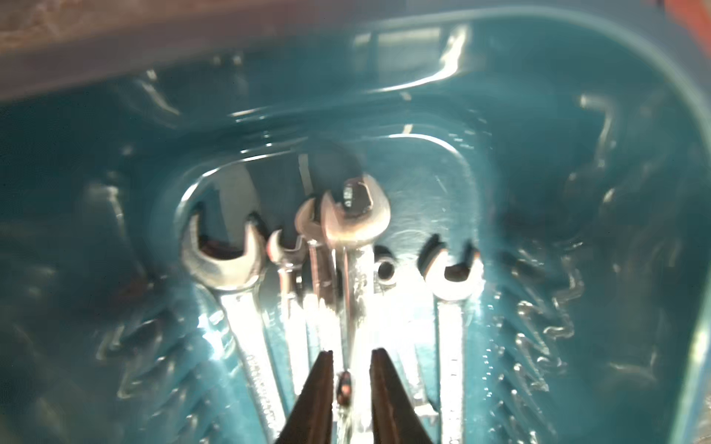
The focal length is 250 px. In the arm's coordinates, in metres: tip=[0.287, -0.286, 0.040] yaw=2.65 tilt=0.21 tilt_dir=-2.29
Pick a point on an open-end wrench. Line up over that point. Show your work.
Open-end wrench: at (230, 278)
Where the gripper would land: (350, 324)
Offset right in the image ≈ -0.051 m
Offset up in the image ≈ 0.024 m
Image right, in the arm's axes = (cos(yaw), sin(yaw)) = (cos(2.65), sin(2.65)) = (-0.882, 0.472)
Image up, in the arm's axes = (-sin(yaw), cos(yaw)) = (-0.472, -0.882)
Move = offset right × image right + offset up × image up = -0.051 × (-0.882, 0.472) + 0.024 × (-0.472, -0.882) = (0.034, -0.045) m
Target = tip + move = (0.287, -0.286) + (0.034, -0.045) = (0.321, -0.331) m
Length of the move = √(0.034² + (-0.045)²) = 0.056 m
Lined up before moving (within 0.02 m)? 0.056 ≥ 0.02, so no
